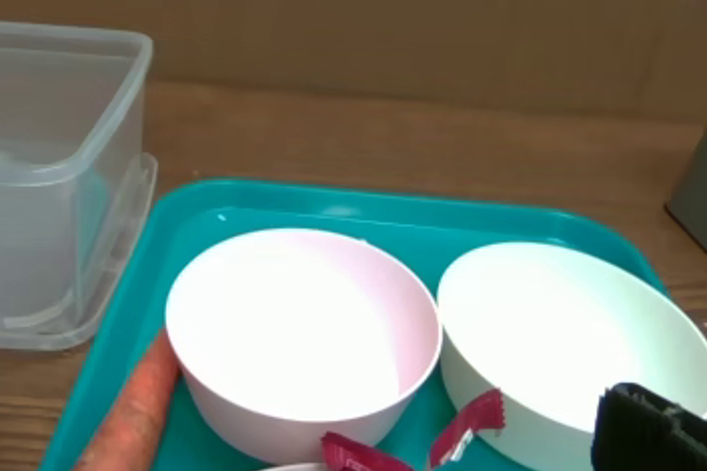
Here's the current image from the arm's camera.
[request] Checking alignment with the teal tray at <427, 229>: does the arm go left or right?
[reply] Easy: right.
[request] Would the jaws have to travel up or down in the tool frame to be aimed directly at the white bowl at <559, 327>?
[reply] It's down.
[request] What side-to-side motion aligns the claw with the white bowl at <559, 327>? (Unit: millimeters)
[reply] Just about 139 mm to the right.
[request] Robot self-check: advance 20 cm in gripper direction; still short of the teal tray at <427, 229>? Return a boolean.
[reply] true
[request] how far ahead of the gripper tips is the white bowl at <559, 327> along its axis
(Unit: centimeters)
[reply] Looks like 19.4 cm.
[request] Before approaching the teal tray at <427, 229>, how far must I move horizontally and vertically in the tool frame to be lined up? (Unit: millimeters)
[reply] Move 91 mm to the right and 146 mm down.
